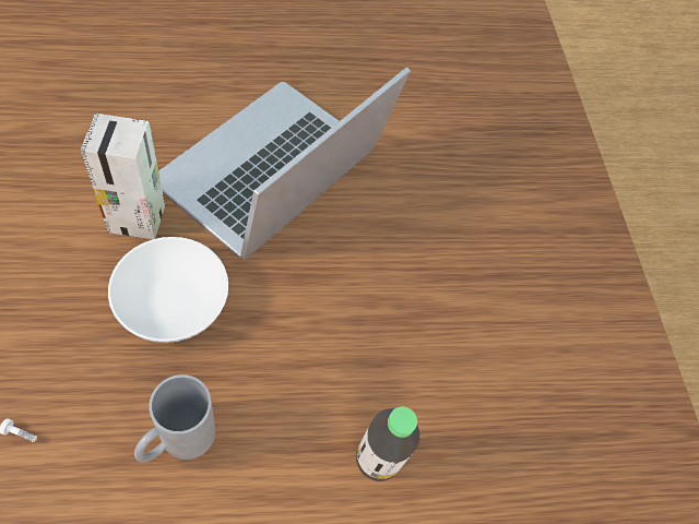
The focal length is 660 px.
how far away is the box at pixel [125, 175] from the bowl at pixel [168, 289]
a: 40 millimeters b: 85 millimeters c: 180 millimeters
c: 180 millimeters
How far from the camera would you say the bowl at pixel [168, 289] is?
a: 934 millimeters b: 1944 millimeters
a: 934 millimeters
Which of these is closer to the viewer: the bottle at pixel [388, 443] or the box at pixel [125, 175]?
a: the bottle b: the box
a: the bottle
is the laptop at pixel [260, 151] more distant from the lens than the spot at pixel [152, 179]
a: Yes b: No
a: Yes
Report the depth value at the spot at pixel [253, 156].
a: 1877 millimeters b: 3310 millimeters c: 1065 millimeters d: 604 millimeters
c: 1065 millimeters
